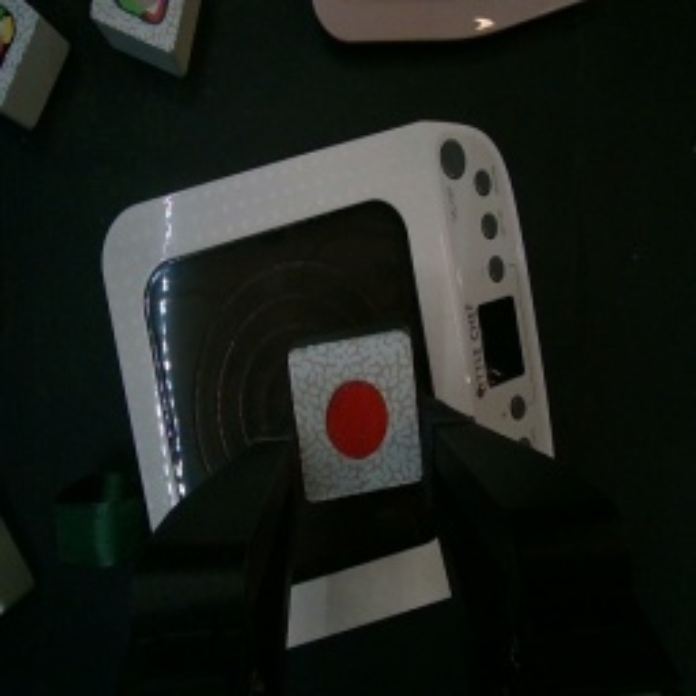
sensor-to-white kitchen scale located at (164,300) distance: 158 millimeters.
